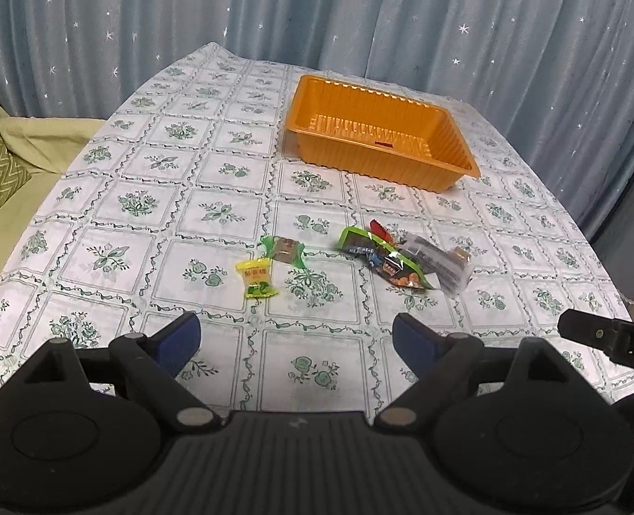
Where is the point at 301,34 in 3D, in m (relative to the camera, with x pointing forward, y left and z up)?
(0.808, 0.036, 0.608)

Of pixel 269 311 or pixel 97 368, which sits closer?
pixel 97 368

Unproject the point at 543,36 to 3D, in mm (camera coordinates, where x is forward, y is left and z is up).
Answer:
(755, -740, 678)

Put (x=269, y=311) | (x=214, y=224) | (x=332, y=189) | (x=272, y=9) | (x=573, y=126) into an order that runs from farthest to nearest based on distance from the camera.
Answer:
(x=573, y=126)
(x=272, y=9)
(x=332, y=189)
(x=214, y=224)
(x=269, y=311)

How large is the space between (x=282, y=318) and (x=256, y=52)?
32.05 inches

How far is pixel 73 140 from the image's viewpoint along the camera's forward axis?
2.626ft

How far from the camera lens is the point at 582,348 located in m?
0.324

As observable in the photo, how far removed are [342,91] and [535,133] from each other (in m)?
0.817

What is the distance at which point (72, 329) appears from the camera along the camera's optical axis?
0.770 feet

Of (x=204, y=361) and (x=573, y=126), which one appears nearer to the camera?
(x=204, y=361)

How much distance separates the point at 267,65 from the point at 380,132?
394 millimetres

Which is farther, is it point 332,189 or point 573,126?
point 573,126

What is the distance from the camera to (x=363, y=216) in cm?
41.5

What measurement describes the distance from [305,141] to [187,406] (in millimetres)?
411

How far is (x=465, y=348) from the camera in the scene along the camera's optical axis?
9.2cm

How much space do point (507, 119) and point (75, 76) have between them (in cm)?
144.1

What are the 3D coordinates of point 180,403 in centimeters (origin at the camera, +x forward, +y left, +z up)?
(6.5, 2.8, -3.2)

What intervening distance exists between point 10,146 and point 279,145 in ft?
3.131

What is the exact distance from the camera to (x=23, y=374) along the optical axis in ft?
0.204

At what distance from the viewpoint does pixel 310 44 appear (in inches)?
32.42

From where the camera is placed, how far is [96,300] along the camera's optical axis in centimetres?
26.0

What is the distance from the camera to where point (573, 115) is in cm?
97.7

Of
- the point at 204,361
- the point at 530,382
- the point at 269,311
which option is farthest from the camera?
the point at 269,311
